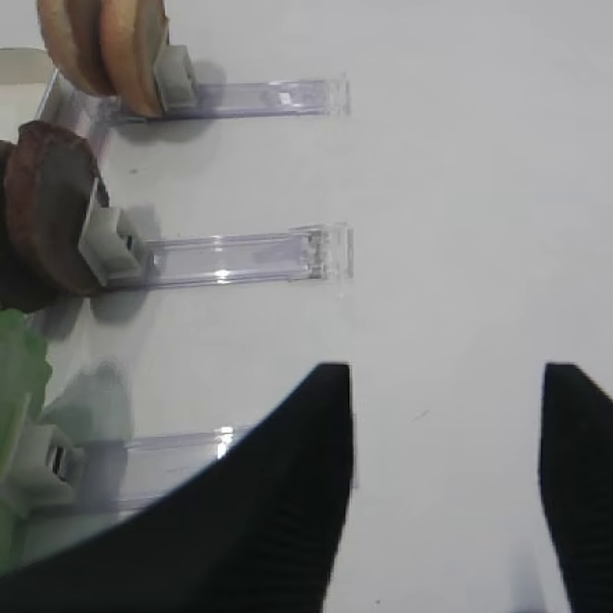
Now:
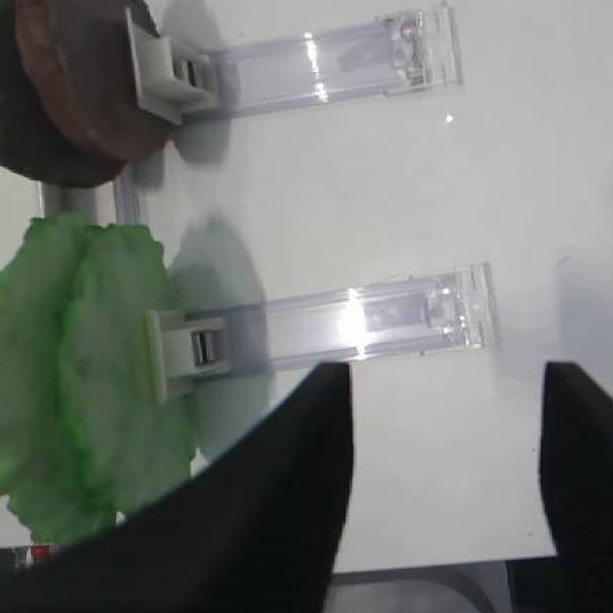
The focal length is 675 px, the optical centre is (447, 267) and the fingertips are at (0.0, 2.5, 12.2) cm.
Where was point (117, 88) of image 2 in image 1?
[67, 231]
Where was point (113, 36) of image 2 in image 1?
[77, 200]
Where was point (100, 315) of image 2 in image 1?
out of view
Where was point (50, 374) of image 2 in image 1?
out of view
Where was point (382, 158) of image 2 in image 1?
[274, 326]
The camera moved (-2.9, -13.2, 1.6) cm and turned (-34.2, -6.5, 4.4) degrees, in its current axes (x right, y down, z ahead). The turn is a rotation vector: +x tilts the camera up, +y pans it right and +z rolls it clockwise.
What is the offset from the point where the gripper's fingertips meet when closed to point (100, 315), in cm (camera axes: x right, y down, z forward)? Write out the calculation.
Same point in image 1: out of view, so can't triangulate
Depth ≈ 24.9 cm
Right of the camera = (x − centre x) × depth ÷ focal length = (100 − 447) × 24.9 ÷ 675 = -12.8 cm
Down from the camera = (y − centre y) × depth ÷ focal length = (315 − 267) × 24.9 ÷ 675 = 1.8 cm
From the fingertips = (right, down, depth) − fingertips = (-12.8, 1.8, 24.9) − (0.0, 2.5, 12.2) = (-12.8, -0.7, 12.7) cm
Between the fingers? no
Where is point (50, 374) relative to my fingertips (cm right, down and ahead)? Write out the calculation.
Same point in image 1: out of view, so can't triangulate
Depth ≈ 22.7 cm
Right of the camera ≈ -13.2 cm
Down from the camera ≈ 3.6 cm
From the fingertips = (right, down, depth) − fingertips = (-13.2, 3.6, 22.7) − (0.0, 2.5, 12.2) = (-13.2, 1.1, 10.5) cm
Between the fingers? no
